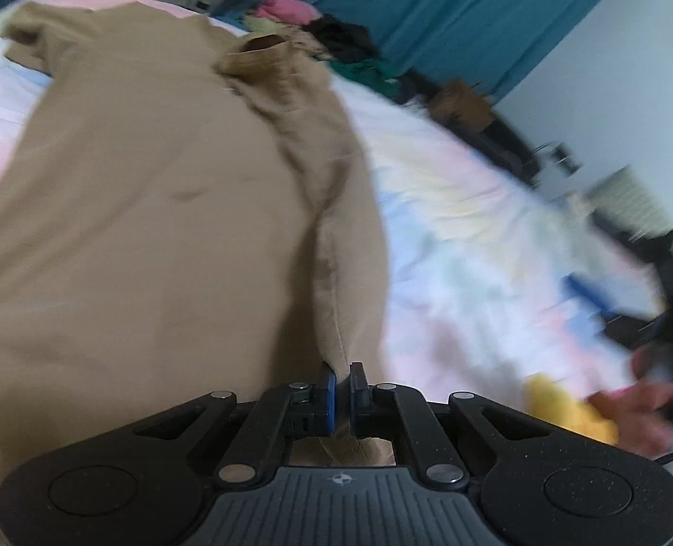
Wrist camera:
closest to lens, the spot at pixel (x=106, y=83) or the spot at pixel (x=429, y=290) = The spot at pixel (x=106, y=83)
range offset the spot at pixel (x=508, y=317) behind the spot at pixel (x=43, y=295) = 309 mm
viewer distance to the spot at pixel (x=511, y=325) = 442 mm
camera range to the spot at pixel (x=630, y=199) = 1049 mm
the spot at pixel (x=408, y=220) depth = 447 mm
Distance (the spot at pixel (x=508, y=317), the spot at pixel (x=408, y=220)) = 197 mm
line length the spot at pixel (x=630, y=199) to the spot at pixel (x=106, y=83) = 1640 mm
